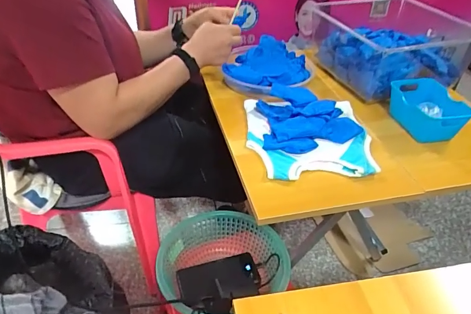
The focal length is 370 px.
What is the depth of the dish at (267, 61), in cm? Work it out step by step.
Edges: (221, 68), (312, 69)
Physical size ≈ 22.4 cm
Size in the image = √((312 − 221)² + (69 − 68)²) = 91 px
Distance from the camera = focal length × physical size / size in the image = 370 × 22.4 / 91 = 91.1 cm
